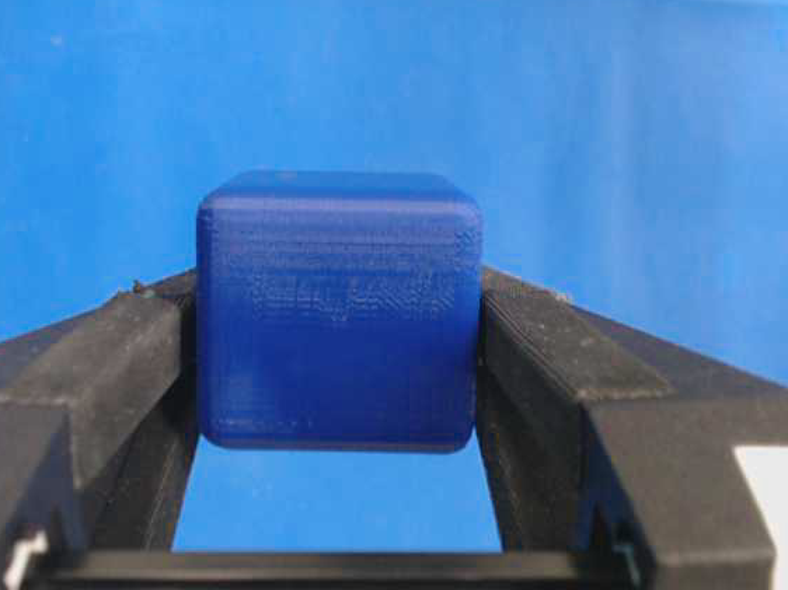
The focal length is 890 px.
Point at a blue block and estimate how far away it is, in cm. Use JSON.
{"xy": [337, 295], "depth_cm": 13.2}
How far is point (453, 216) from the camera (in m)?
0.130
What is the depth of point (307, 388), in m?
0.134
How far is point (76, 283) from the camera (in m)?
0.386
